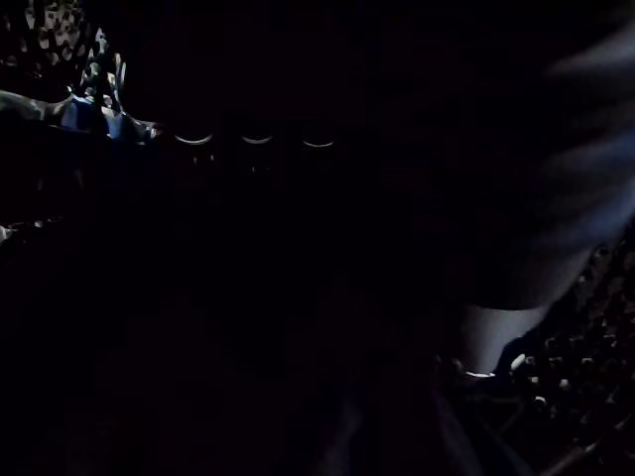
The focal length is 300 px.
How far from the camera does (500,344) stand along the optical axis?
0.308 ft

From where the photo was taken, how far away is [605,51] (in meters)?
0.085

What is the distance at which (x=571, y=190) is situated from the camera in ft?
0.262

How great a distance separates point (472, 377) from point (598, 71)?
3.92 inches

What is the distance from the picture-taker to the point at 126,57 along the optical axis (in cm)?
10.7

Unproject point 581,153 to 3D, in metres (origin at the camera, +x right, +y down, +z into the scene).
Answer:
(0.064, -0.024, 0.075)

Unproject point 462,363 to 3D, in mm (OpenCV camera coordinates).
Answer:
(42, 35, 92)

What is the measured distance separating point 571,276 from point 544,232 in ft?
0.061

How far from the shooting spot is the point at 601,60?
0.283 feet

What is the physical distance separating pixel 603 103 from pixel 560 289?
52mm

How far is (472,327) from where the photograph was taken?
0.306 ft

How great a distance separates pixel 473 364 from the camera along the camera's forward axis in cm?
9.3

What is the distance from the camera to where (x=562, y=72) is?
0.300 ft

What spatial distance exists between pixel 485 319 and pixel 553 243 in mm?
29

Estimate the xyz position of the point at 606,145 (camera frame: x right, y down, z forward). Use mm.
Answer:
(70, -26, 74)

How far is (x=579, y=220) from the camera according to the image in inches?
3.29

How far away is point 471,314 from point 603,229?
0.043 meters
